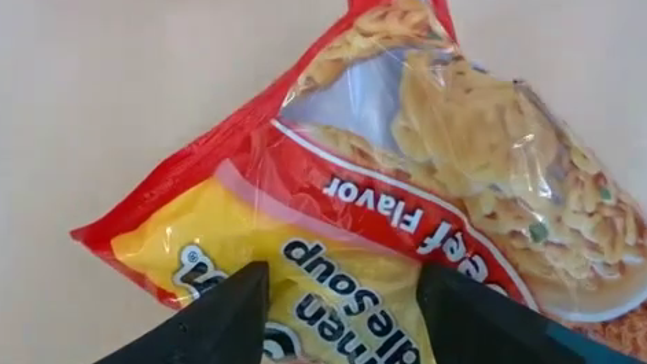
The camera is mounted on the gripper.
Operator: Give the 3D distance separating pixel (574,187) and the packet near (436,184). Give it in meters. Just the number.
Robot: 0.031
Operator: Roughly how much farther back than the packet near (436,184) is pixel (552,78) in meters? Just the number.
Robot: 0.038
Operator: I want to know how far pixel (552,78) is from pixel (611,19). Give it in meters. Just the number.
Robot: 0.024
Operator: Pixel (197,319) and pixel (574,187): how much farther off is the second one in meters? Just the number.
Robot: 0.029
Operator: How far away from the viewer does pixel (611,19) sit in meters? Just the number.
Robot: 0.139
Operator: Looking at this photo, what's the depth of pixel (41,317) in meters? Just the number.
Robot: 0.143
